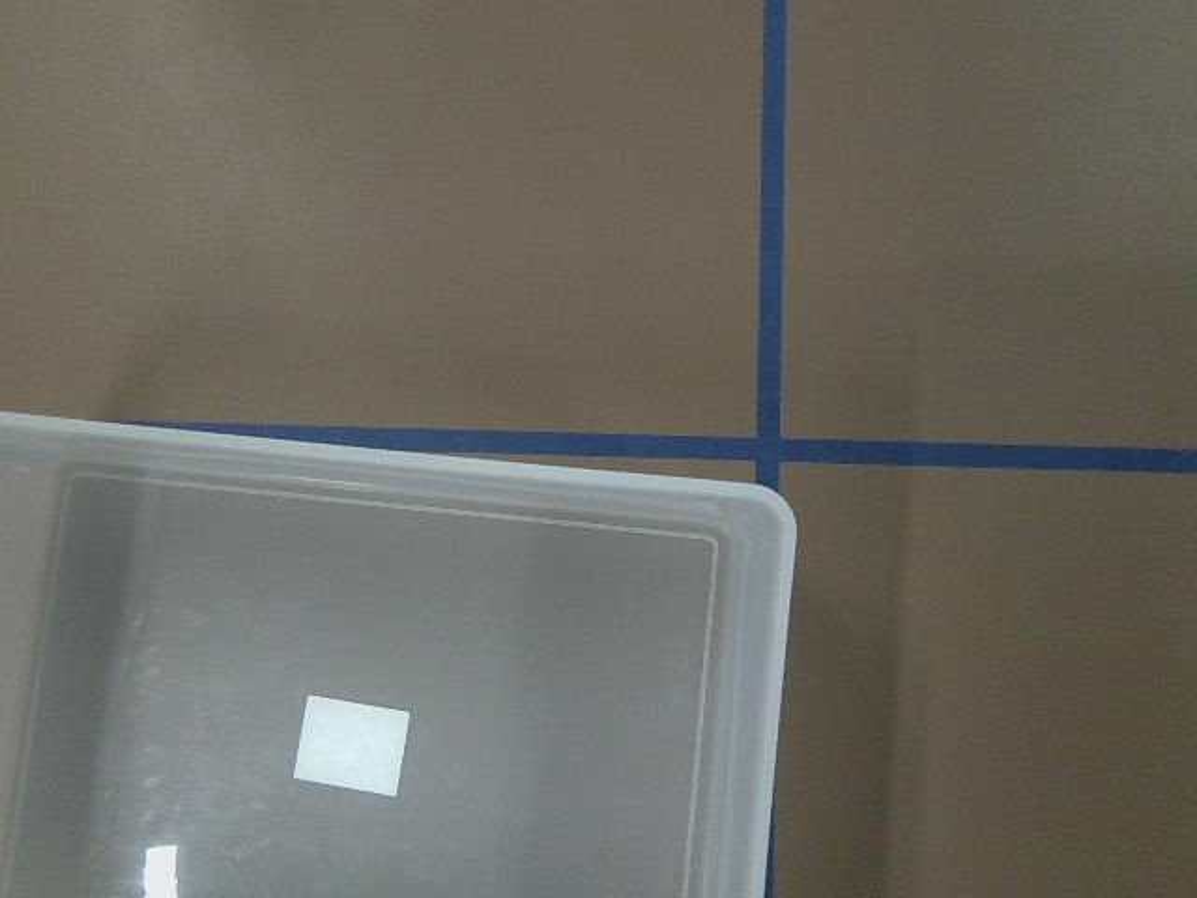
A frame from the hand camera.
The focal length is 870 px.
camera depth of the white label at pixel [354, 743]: 37.0cm
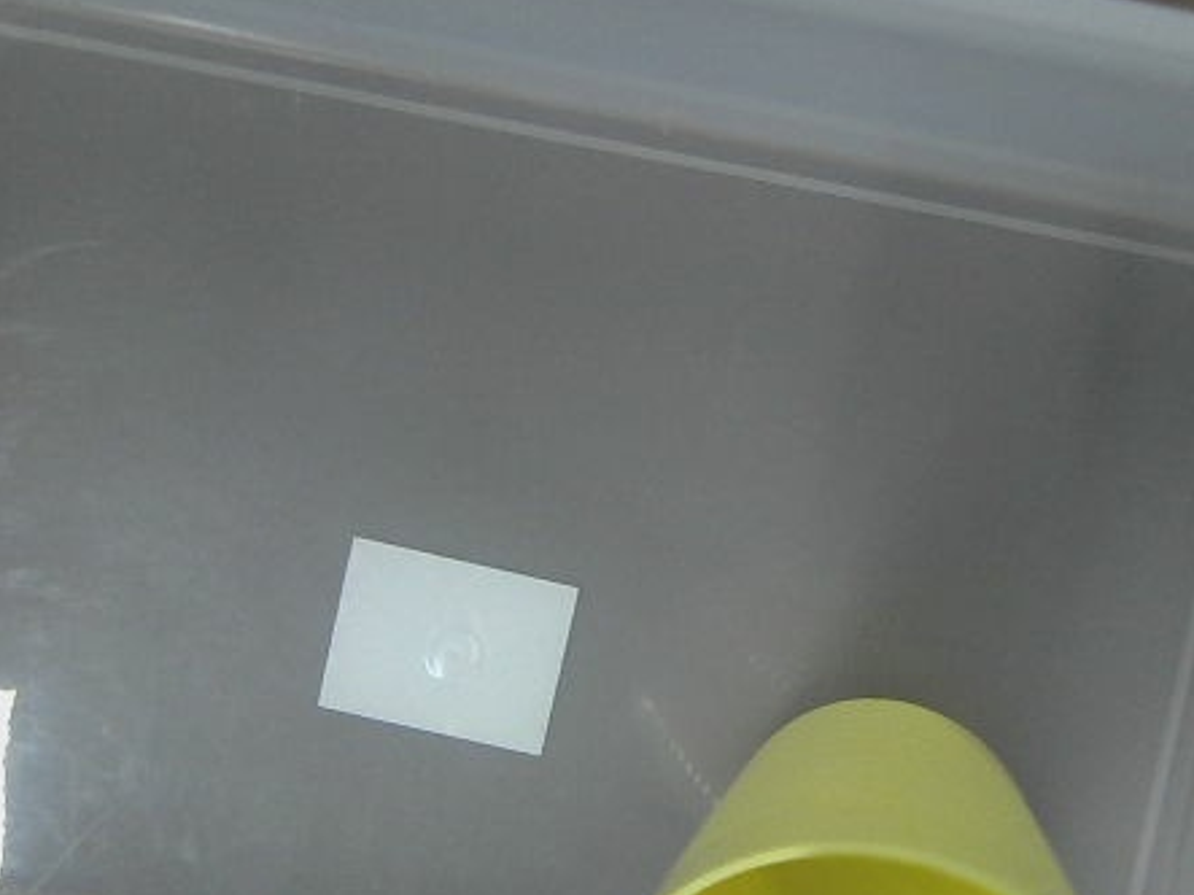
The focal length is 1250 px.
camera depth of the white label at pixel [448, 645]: 24.8cm
